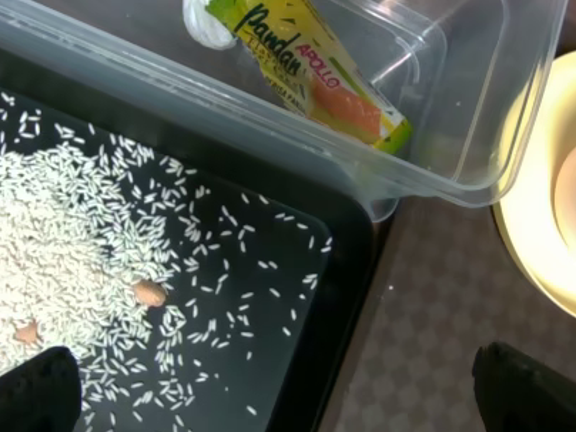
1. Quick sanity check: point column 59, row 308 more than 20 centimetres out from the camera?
Yes
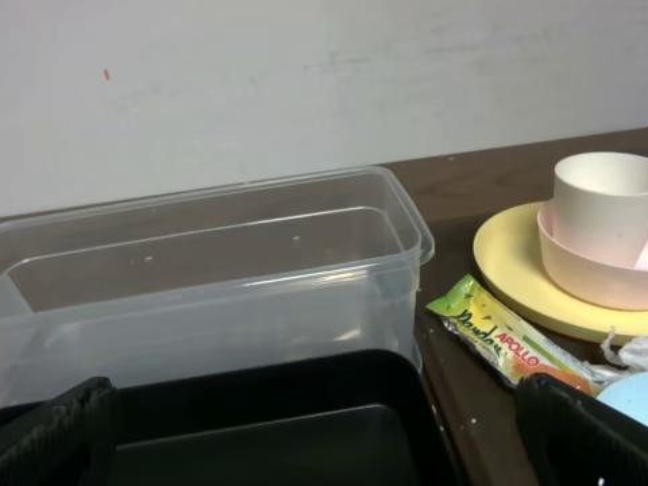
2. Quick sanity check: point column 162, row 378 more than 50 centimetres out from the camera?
No
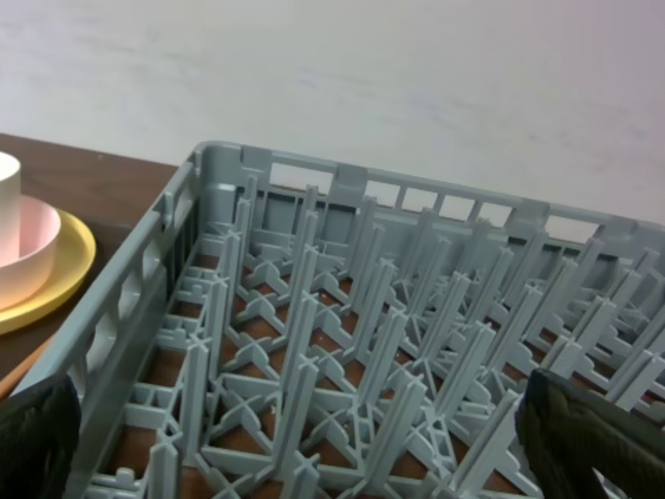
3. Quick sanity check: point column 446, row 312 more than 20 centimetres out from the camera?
Yes
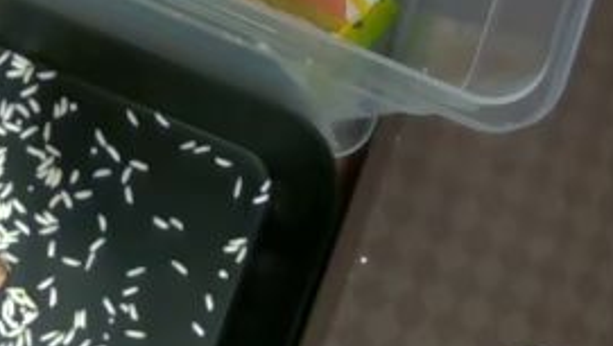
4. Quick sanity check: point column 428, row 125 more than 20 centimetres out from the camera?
Yes
